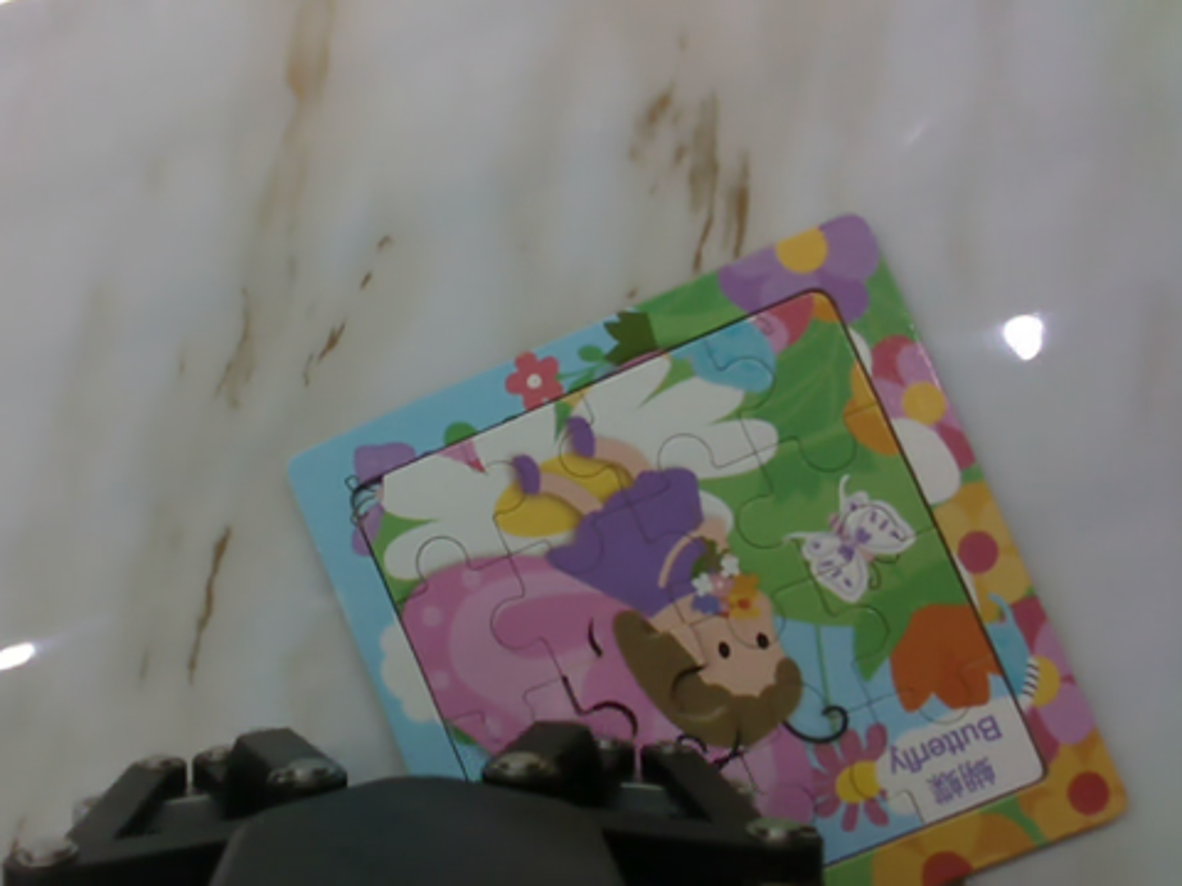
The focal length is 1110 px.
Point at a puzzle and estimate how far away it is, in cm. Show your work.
Position in the image: (685, 552)
Edge pixels: (410, 760), (994, 509)
Apparent size = √((994 − 410)² + (760 − 509)²) = 636 px
Real size ≈ 14.6 cm
Distance from the camera = focal length × real size / apparent size = 1110 × 14.6 / 636 = 25.5 cm
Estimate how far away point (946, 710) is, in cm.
25.3
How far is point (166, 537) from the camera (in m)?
0.277
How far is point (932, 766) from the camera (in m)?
0.253
